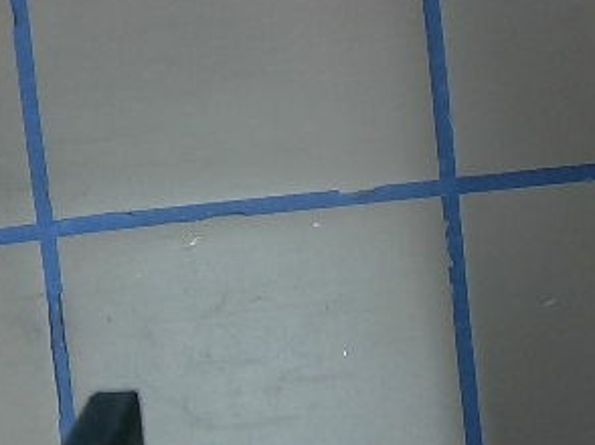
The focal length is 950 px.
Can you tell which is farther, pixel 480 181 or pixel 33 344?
pixel 33 344

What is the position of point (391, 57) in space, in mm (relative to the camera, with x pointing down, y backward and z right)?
(-95, -542, 54)

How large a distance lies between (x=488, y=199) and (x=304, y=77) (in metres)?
0.13

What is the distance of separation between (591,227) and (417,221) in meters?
0.10

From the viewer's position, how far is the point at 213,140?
557mm

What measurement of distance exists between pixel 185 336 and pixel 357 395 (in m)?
0.11

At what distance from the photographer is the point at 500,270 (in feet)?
1.79

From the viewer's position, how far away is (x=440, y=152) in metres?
0.54

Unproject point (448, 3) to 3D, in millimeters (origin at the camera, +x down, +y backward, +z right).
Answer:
(-126, -536, 87)

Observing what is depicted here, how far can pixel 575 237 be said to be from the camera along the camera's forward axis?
0.54 metres

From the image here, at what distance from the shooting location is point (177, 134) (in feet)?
1.83

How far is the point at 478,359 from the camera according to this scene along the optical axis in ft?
1.81

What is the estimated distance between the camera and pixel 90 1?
1.827ft

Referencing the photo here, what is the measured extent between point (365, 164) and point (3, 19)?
0.753 feet

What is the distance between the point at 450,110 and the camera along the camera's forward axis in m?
0.54

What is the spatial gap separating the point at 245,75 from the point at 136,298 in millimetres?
146

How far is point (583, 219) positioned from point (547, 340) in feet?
0.24

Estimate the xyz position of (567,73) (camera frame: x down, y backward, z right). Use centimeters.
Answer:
(-8.5, -53.3, 15.5)

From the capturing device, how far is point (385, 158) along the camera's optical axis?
54.7cm
